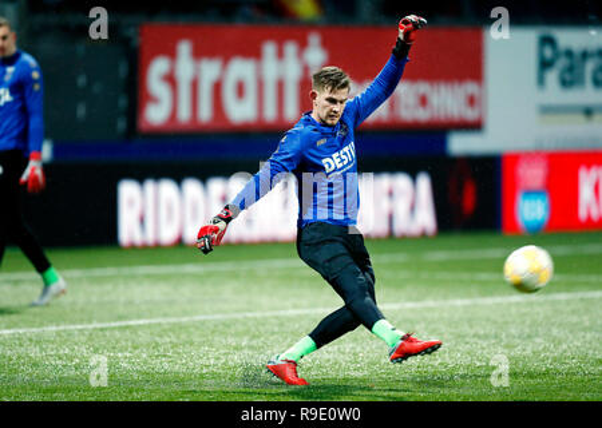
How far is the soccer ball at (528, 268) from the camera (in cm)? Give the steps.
Opposite edges: (503, 268), (554, 268)
Real span ≈ 31.5 cm
Span in the image = 554 - 503 = 51 px
Focal length ≈ 1320 px
Distance from the camera = focal length * real span / span in the image = 1320 * 31.5 / 51 = 815.3 cm
